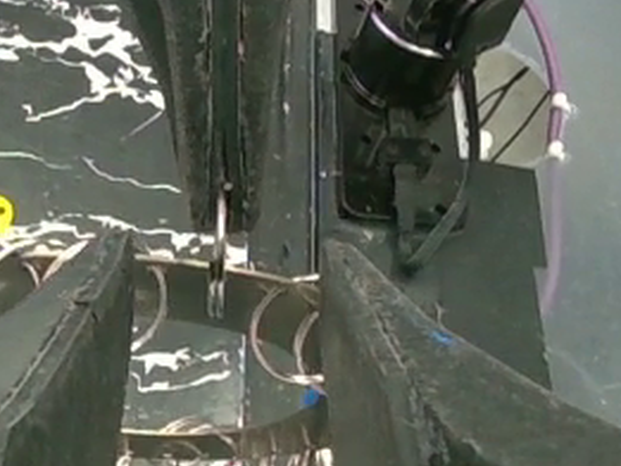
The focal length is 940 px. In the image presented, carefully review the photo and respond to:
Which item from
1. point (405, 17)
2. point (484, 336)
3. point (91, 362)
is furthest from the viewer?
point (484, 336)

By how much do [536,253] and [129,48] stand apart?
0.833 ft

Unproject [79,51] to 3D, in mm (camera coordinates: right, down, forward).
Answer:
(-131, -103, 515)

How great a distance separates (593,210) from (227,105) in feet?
1.417

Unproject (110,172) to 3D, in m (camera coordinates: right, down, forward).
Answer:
(-0.105, -0.032, 0.481)

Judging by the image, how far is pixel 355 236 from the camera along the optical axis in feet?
1.644

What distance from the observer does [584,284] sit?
519 mm

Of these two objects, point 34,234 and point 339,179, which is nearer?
point 34,234

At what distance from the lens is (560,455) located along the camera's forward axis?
0.134 feet

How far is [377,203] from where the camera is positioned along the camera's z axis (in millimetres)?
506

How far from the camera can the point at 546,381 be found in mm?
481

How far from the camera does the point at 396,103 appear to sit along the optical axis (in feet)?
1.731

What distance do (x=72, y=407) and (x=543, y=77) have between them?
538 mm

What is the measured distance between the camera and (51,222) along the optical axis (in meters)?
0.458

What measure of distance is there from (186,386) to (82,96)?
0.173 metres

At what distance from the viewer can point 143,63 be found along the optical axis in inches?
20.53

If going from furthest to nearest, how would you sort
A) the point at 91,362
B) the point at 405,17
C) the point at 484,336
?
the point at 484,336
the point at 405,17
the point at 91,362

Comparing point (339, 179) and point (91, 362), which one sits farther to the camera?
point (339, 179)

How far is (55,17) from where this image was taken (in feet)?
1.714

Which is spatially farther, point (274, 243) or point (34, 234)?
point (274, 243)

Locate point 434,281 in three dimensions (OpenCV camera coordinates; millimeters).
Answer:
(63, 24, 495)

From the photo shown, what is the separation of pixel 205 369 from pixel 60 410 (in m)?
0.360

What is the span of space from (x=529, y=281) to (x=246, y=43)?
0.389 metres
